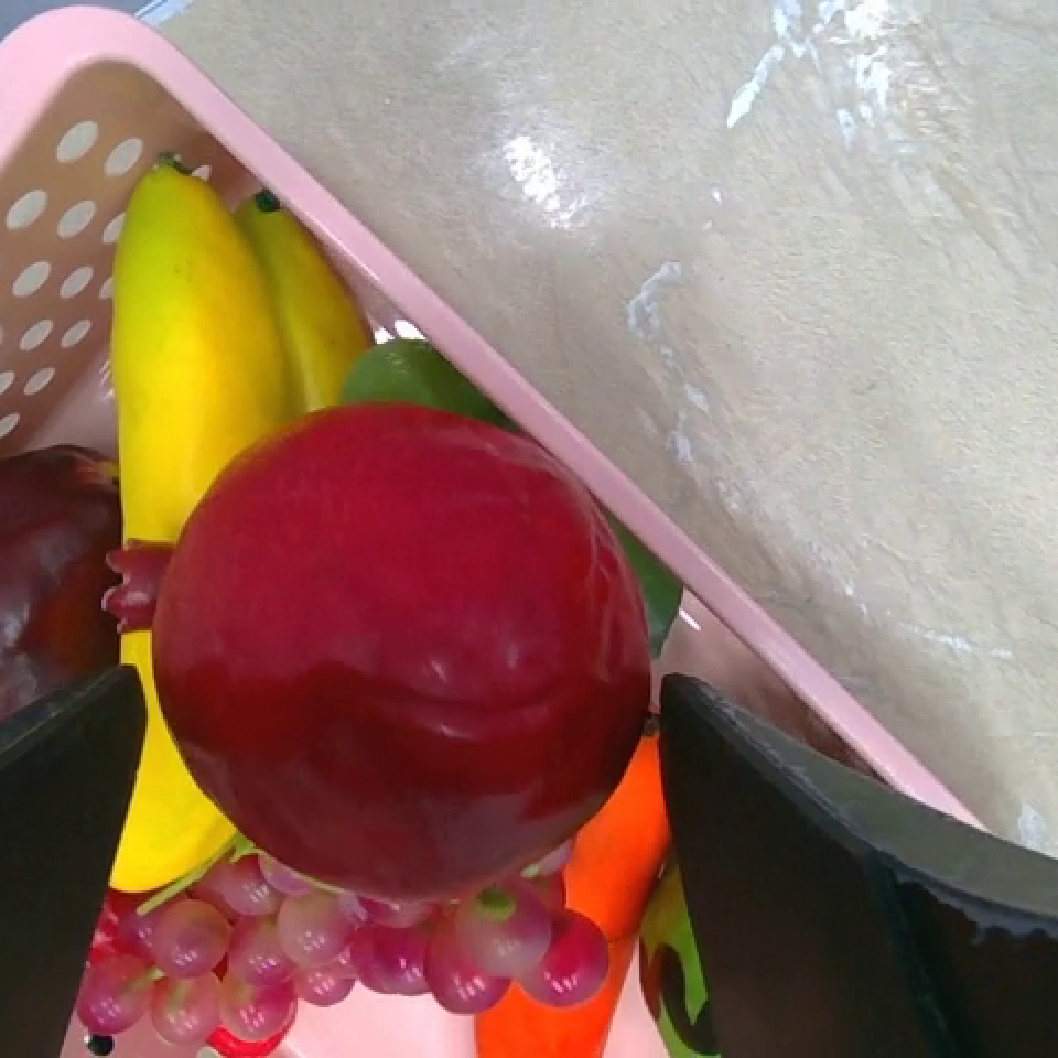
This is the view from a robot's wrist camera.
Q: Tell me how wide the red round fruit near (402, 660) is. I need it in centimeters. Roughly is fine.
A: 6 cm wide.
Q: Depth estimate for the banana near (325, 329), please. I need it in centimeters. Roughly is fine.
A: Roughly 19 cm.
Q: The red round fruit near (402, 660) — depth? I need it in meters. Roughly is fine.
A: That's 0.11 m.
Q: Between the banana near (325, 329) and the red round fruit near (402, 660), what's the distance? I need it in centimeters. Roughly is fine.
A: Close to 10 cm.
